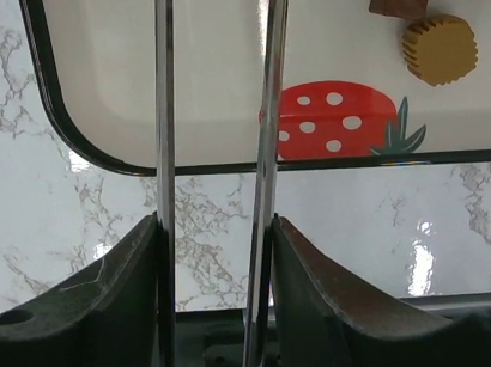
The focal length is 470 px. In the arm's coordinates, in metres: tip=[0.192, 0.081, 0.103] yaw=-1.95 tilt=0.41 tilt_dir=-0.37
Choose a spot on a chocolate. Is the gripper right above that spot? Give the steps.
Chocolate: pixel (441, 48)
Where the gripper would land: (216, 121)
Error right in the picture ≈ 0.096 m
Error up in the picture ≈ 0.040 m
Picture right, in the arm's axes = (cos(yaw), sin(yaw)) = (cos(-1.95), sin(-1.95)) = (-0.370, -0.929)
Picture up, in the arm's axes = (-sin(yaw), cos(yaw)) = (0.929, -0.370)
Move = error right × picture right + error up × picture up = 0.096 × (-0.370, -0.929) + 0.040 × (0.929, -0.370) = (0.002, -0.104) m
New position = tip + move = (0.192, 0.081) + (0.002, -0.104) = (0.194, -0.023) m
Length of the move = √(0.002² + (-0.104)²) = 0.104 m
Lined up (within 0.02 m)? 0.104 ≥ 0.02, so no
